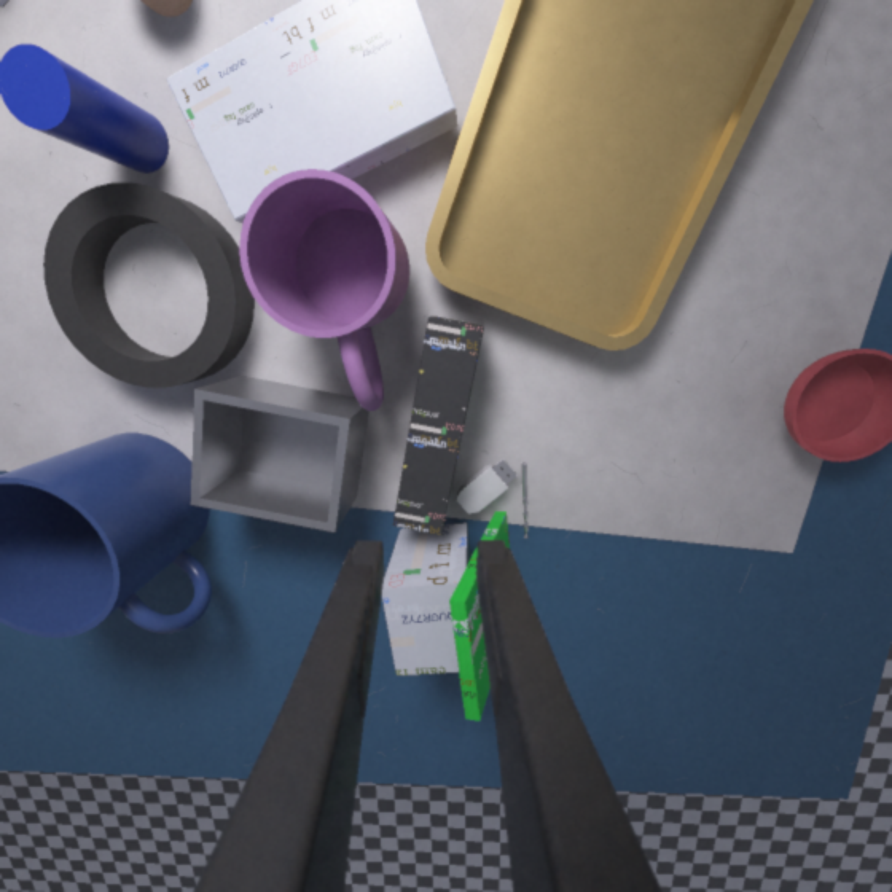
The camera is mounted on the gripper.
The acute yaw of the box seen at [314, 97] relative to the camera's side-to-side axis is 23°.
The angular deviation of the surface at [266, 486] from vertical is 0°.
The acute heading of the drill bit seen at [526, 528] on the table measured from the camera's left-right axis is 86°.
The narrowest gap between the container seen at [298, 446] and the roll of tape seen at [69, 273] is 0.4 inches.
